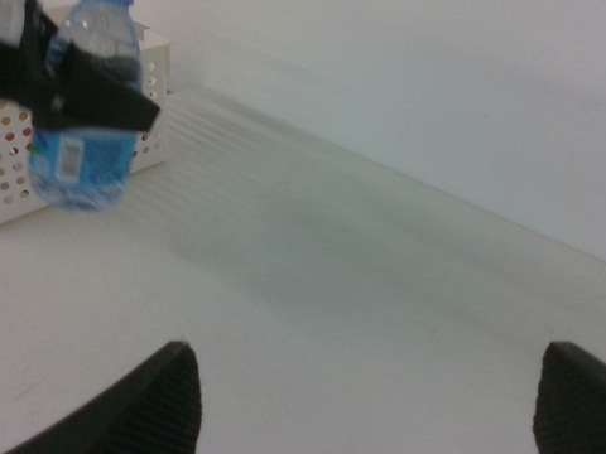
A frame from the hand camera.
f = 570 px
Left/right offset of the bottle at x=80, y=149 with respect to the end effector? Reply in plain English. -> My estimate is 0.174 m to the left.
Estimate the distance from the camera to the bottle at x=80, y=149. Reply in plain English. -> It's 0.363 m away.
